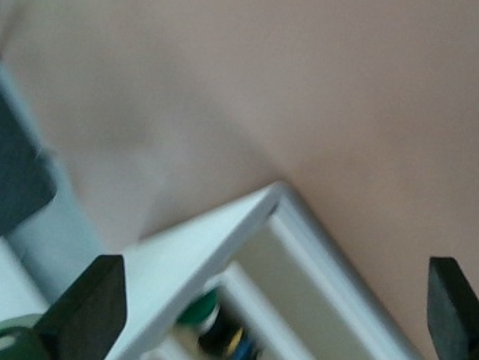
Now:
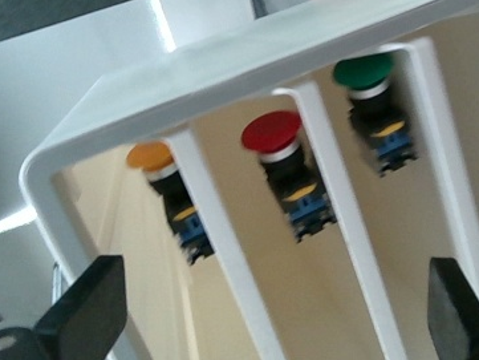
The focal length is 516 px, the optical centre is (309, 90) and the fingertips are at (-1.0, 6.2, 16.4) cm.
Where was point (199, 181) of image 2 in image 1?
out of view
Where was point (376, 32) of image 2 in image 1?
[199, 278]
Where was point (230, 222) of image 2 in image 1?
out of view
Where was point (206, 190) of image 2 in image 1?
out of view
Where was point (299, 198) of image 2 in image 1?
out of view
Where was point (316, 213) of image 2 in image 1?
out of view
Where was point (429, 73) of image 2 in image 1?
[246, 285]
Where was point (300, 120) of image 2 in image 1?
out of view
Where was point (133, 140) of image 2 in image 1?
out of view
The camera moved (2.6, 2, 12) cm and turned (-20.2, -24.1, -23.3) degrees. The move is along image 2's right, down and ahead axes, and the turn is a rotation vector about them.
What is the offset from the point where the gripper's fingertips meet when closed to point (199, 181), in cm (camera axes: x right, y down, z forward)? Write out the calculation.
Same point in image 1: out of view, so can't triangulate
Depth by eye ≈ 25.4 cm
Right of the camera = (x − centre x) × depth ÷ focal length = (199 − 309) × 25.4 ÷ 516 = -5.4 cm
Down from the camera = (y − centre y) × depth ÷ focal length = (181 − 90) × 25.4 ÷ 516 = 4.5 cm
Offset = (right, down, depth) − fingertips = (-5.4, 4.5, 25.4) − (-1.0, 6.2, 16.4) = (-4.4, -1.7, 9.0) cm
Would closing now pinch that exact spot? no
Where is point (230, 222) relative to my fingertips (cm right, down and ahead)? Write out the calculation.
Same point in image 1: out of view, so can't triangulate
Depth by eye ≈ 26.0 cm
Right of the camera = (x − centre x) × depth ÷ focal length = (230 − 309) × 26.0 ÷ 516 = -4.0 cm
Down from the camera = (y − centre y) × depth ÷ focal length = (222 − 90) × 26.0 ÷ 516 = 6.7 cm
Offset = (right, down, depth) − fingertips = (-4.0, 6.7, 26.0) − (-1.0, 6.2, 16.4) = (-3.0, 0.5, 9.6) cm
Would closing now pinch that exact spot? no
